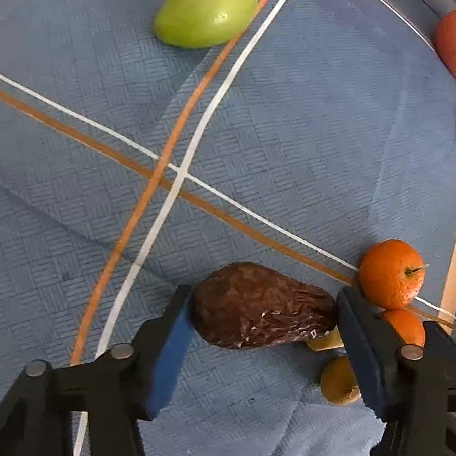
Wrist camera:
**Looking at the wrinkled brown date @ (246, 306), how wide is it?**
That'd be about 2.8 centimetres.

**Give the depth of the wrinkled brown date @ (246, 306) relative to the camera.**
I'd estimate 9.8 centimetres.

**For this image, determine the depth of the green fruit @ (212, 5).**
Estimated at 10.9 centimetres.

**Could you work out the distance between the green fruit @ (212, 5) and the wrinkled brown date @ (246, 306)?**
I'd say 12.1 centimetres.

